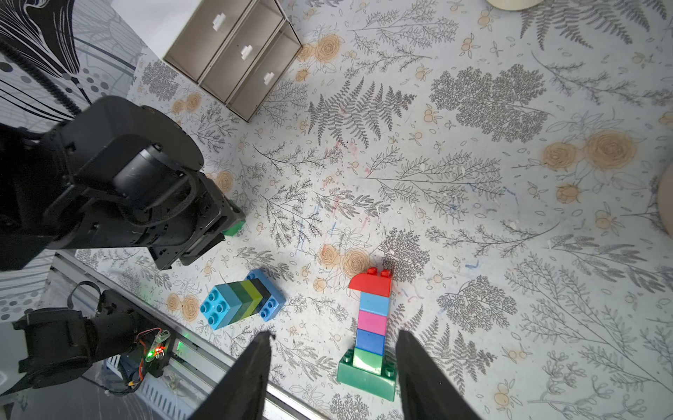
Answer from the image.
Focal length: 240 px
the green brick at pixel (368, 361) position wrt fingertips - Right by 0.037 m, down by 0.165 m and forward by 0.100 m
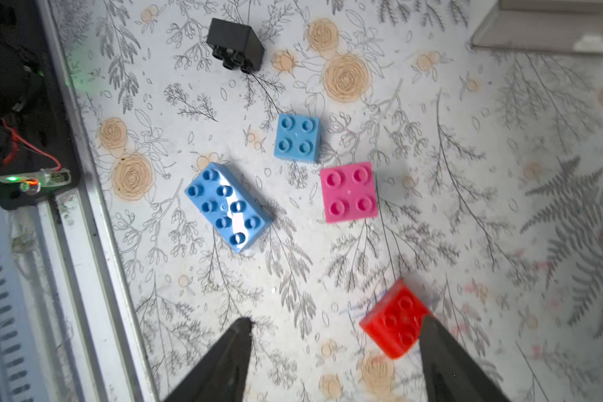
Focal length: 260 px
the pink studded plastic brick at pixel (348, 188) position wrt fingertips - Right by 0.006 m, up by 0.015 m and forward by 0.076 m
